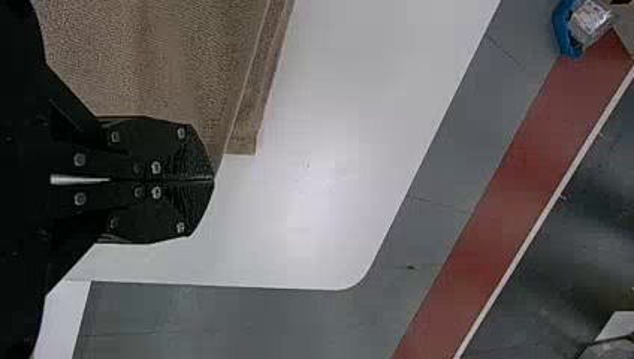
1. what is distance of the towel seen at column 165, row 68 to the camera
25.5 cm
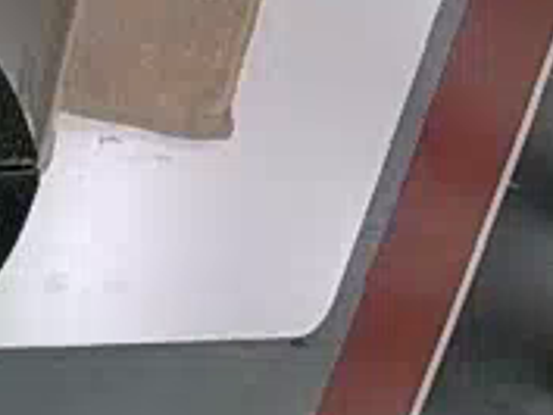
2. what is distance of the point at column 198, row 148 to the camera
47.3 cm
